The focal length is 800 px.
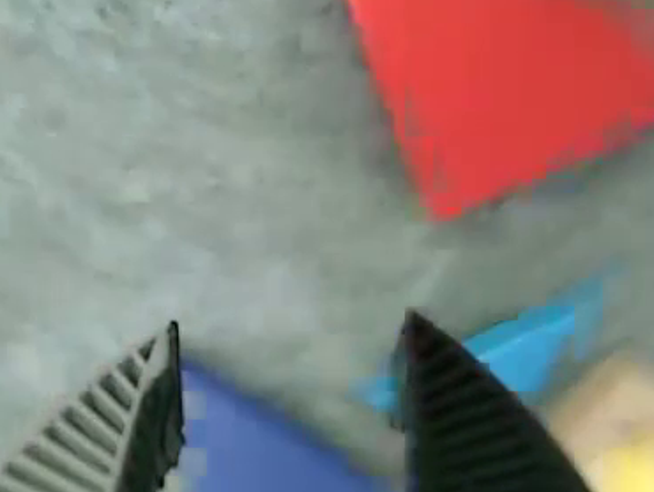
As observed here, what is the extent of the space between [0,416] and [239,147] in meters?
0.081

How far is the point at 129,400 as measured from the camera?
0.105 meters

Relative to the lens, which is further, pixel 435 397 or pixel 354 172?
pixel 354 172

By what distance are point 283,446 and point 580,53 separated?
105mm

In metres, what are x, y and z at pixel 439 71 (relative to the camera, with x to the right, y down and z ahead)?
(0.022, -0.034, 0.160)

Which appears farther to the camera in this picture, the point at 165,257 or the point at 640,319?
the point at 640,319

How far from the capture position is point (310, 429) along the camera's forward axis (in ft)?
0.623

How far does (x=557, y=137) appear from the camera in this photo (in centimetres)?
16.8

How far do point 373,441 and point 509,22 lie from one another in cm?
10.0

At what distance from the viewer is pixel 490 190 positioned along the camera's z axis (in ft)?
0.555

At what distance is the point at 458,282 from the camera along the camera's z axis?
185 mm

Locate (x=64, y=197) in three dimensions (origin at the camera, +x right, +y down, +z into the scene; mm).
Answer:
(-54, -10, 161)

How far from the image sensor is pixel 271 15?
0.157 metres

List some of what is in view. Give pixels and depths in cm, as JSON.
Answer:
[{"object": "red triangle", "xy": [511, 73], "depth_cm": 16.3}]

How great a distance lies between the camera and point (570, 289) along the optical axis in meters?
0.191

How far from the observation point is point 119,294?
0.170m

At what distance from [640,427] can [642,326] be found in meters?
0.026

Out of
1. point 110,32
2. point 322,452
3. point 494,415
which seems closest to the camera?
point 494,415
